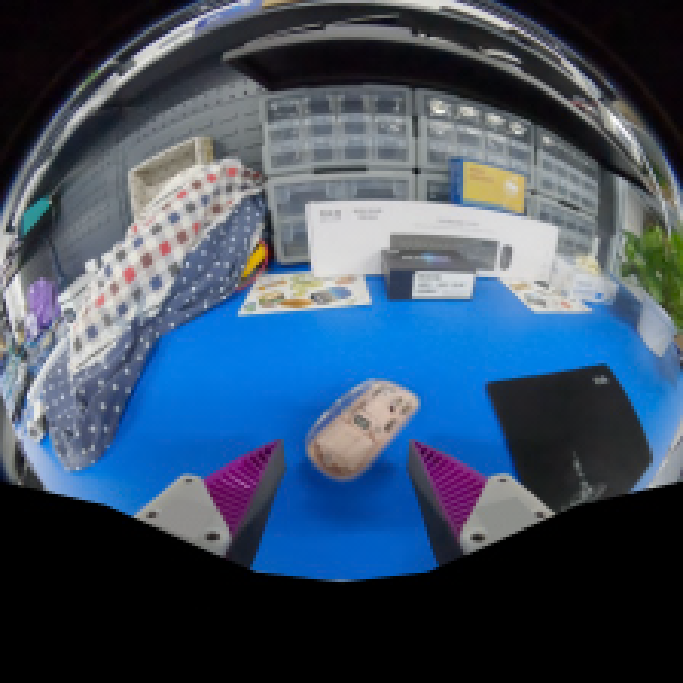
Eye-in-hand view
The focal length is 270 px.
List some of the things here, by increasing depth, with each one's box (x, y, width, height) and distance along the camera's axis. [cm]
clear plastic container: [305, 378, 116, 104]; 21.5 cm
checkered polka dot cloth: [70, 159, 192, 213]; 30.7 cm
yellow box: [451, 159, 76, 54]; 37.0 cm
clear plastic drawer cabinet: [259, 85, 156, 92]; 37.1 cm
small black box: [381, 250, 95, 49]; 38.6 cm
sticker sheet: [503, 281, 89, 33]; 40.8 cm
white product box: [305, 201, 253, 80]; 44.7 cm
clear plastic drawer cabinet: [265, 171, 150, 94]; 45.6 cm
sticker sheet: [238, 271, 134, 46]; 45.9 cm
woven basket: [128, 137, 85, 83]; 48.9 cm

